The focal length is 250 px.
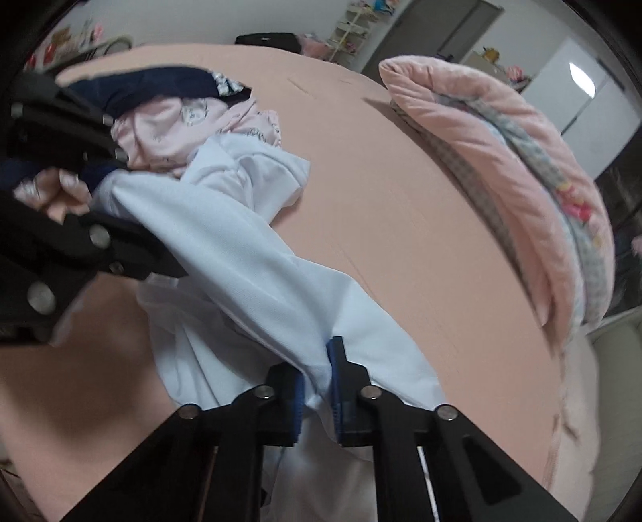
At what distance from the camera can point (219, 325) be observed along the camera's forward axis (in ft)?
0.399

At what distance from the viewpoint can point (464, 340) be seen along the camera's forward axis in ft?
0.810

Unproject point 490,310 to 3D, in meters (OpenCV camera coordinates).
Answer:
(0.260, 0.049, 0.311)

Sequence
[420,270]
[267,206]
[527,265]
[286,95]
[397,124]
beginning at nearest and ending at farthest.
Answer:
[267,206]
[420,270]
[286,95]
[527,265]
[397,124]

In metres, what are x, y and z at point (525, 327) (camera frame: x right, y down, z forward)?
(0.417, 0.099, 0.363)

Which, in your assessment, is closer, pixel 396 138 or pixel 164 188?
pixel 164 188

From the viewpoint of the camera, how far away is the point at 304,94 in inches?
16.56

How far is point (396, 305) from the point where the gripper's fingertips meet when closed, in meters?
0.118

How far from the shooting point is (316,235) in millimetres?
222

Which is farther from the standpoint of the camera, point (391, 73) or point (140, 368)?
point (391, 73)

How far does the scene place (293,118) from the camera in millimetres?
334

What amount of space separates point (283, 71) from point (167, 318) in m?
0.676

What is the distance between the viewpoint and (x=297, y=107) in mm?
365

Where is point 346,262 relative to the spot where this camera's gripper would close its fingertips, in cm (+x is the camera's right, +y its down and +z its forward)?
(2.2, -5.0, 9.2)

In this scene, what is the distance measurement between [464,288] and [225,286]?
32.1cm

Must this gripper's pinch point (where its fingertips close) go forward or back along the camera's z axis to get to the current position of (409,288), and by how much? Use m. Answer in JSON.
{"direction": "forward", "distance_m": 0.116}

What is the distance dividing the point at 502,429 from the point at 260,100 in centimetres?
61.1

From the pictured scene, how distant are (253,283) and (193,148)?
0.165m

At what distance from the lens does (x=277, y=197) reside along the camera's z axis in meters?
0.178

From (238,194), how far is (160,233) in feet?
0.303

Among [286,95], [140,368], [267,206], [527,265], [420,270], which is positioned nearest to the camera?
[140,368]

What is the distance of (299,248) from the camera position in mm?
205

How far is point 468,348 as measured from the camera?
0.243m

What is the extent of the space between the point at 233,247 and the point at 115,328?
0.350 feet

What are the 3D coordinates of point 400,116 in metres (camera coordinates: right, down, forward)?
(0.272, -0.551, 0.676)

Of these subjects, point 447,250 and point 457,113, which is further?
point 457,113

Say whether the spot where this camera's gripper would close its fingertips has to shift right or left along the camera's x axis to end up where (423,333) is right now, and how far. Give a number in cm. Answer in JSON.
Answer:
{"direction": "right", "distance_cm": 9.9}
